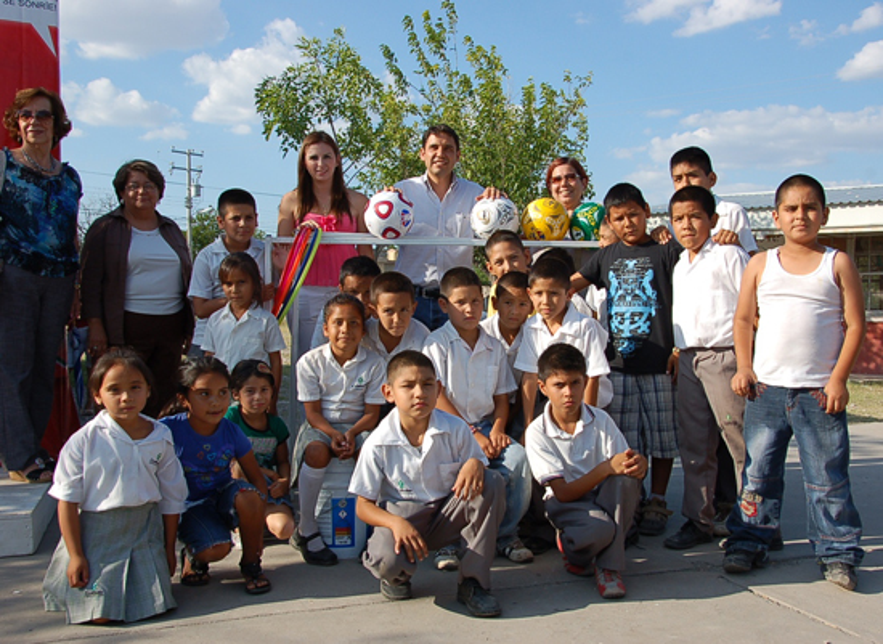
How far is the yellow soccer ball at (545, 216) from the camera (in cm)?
469.5
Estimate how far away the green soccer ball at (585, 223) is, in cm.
489.8
